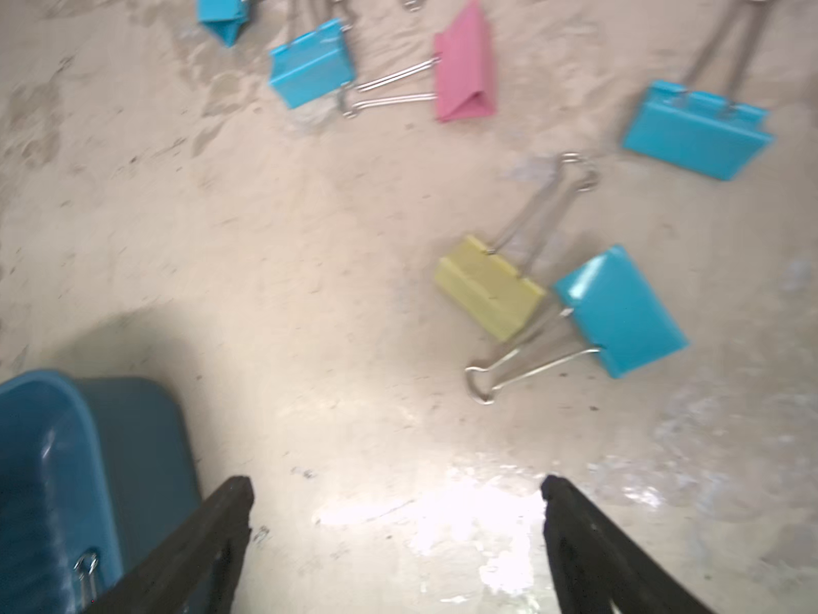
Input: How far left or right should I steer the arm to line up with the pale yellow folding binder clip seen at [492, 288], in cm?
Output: About 4.8 centimetres right, I think.
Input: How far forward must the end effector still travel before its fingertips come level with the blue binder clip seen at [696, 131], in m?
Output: Still 0.113 metres.
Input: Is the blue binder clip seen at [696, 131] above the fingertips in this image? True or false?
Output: True.
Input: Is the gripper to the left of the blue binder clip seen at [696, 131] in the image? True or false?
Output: True
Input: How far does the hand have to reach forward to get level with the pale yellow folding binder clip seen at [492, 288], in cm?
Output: It's 9.8 centimetres.
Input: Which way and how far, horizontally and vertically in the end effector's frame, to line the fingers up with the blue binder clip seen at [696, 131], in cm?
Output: It's 13.6 centimetres right and 8.4 centimetres up.
